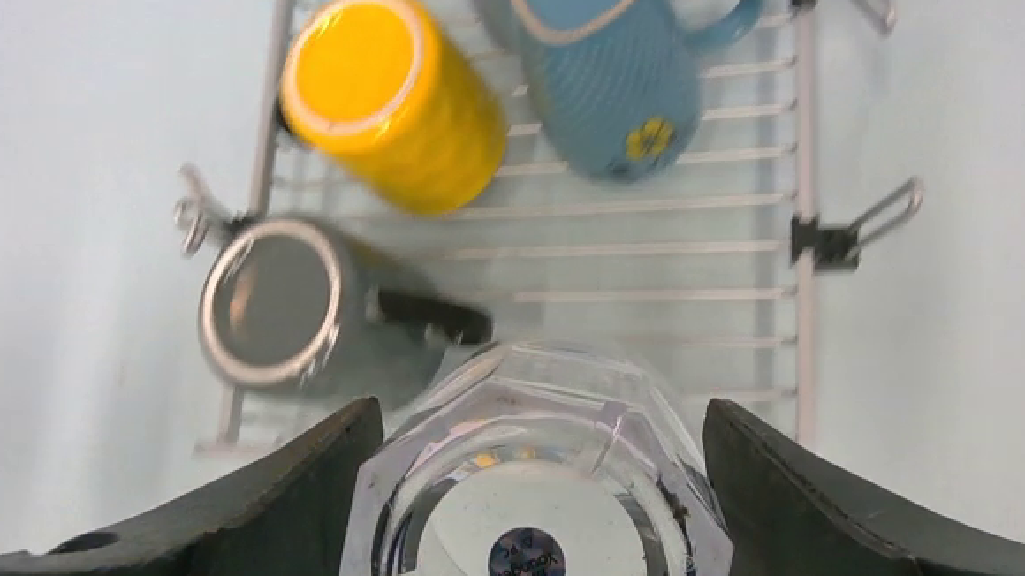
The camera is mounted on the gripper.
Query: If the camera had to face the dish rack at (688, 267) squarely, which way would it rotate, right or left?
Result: Right.
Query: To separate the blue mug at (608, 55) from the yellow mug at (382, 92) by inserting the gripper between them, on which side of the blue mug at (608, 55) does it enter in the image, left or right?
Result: Left.
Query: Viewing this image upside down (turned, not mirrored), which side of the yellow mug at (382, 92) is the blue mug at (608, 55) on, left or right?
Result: Left.
